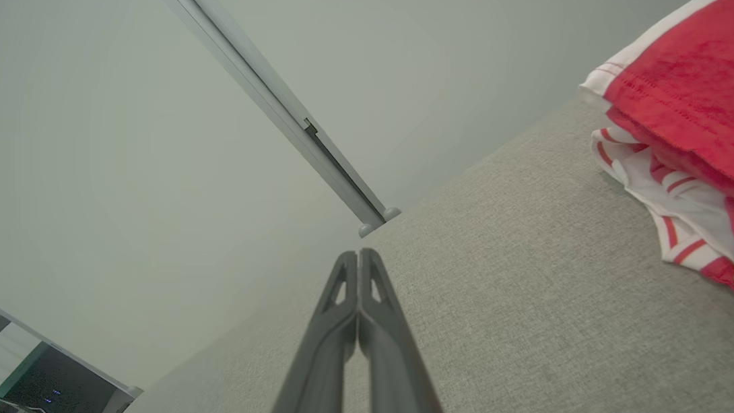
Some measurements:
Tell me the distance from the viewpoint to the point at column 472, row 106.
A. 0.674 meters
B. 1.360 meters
A
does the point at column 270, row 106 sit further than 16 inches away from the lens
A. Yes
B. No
A
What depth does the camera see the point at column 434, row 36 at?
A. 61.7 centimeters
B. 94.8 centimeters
A
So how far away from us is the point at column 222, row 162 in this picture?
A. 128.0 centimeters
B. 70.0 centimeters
B
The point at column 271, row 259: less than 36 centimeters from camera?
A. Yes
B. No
B
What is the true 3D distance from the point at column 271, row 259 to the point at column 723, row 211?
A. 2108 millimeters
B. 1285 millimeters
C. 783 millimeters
C
